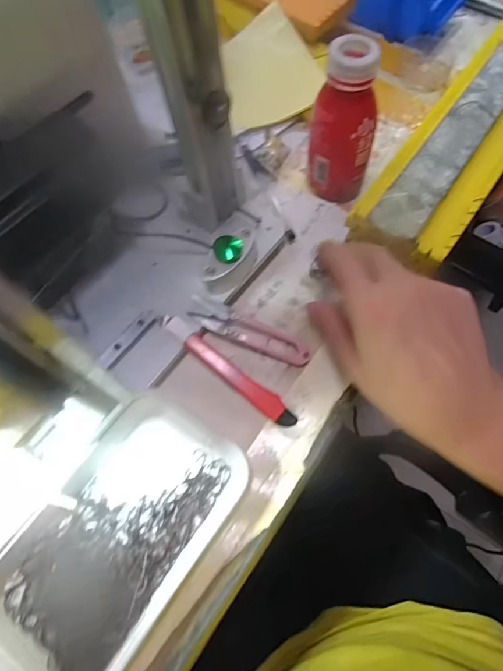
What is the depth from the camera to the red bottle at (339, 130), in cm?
37.1
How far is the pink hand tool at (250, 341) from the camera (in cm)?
35.0
